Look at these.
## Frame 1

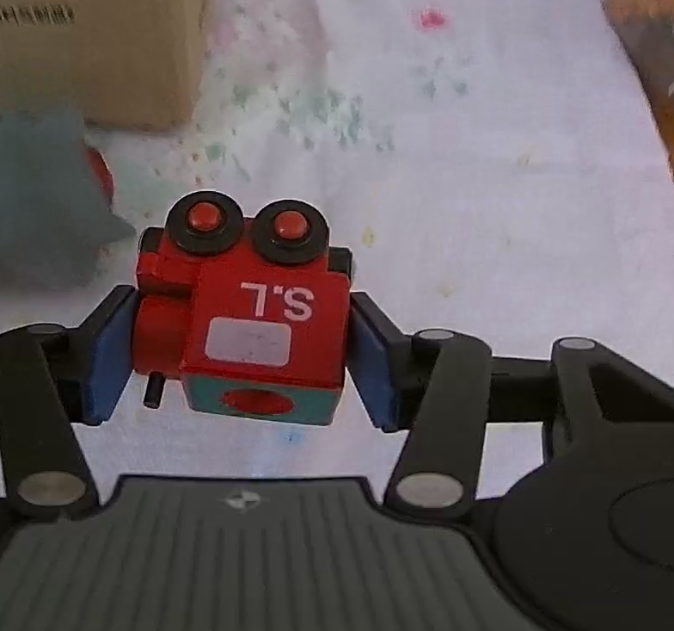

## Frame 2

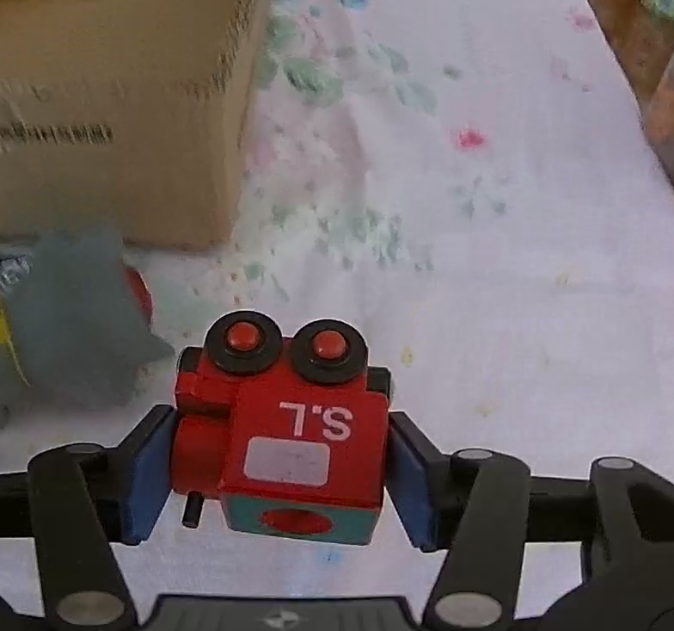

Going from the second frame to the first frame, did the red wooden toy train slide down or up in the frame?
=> up
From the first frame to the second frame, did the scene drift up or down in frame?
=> down
